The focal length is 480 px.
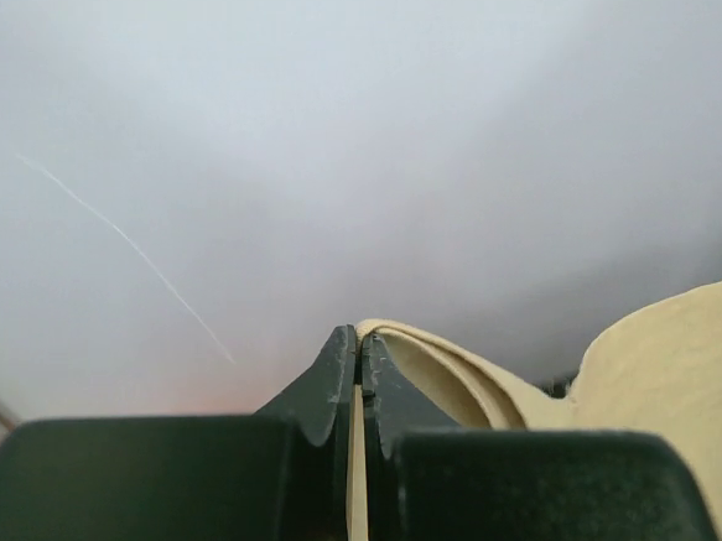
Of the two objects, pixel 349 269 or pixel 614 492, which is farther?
pixel 349 269

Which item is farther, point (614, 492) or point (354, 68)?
point (354, 68)

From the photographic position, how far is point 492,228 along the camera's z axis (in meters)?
0.494

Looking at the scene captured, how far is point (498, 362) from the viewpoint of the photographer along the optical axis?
2.046 ft

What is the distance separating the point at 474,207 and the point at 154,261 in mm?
303

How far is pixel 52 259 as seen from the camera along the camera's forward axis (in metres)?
0.404

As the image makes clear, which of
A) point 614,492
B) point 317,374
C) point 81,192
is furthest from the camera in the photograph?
point 81,192

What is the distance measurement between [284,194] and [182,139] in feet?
0.301

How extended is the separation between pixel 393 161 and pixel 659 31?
0.839 ft

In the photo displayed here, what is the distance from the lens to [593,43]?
1.339 ft

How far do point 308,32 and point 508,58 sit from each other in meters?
0.166

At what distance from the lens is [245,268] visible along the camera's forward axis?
45.2 centimetres

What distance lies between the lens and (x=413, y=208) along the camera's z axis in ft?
1.505

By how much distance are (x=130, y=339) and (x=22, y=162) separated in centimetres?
18.5

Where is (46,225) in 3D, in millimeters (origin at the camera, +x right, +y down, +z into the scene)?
(-252, -36, 387)

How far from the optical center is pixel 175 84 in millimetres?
352

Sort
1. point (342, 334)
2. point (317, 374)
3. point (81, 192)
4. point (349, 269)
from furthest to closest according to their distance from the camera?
1. point (349, 269)
2. point (81, 192)
3. point (342, 334)
4. point (317, 374)

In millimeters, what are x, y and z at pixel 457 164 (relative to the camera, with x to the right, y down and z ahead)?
(89, -97, 443)

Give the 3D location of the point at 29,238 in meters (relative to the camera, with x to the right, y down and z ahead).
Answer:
(-0.268, -0.026, 0.389)

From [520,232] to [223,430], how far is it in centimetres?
50.8

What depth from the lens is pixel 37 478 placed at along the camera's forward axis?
0.032 m

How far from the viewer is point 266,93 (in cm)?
37.0
